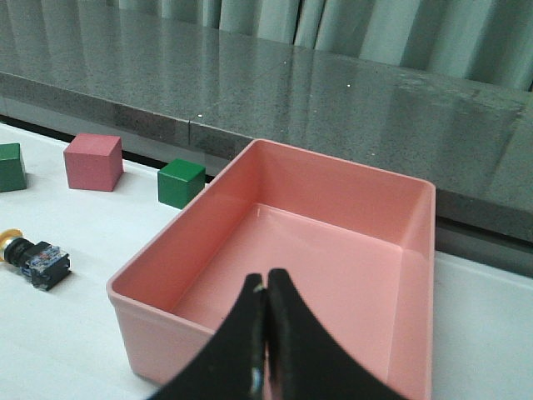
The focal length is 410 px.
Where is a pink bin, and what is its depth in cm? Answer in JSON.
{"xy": [420, 249], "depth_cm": 43.4}
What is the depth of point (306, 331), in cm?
8.1
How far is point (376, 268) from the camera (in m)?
0.507
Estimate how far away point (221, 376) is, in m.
0.067
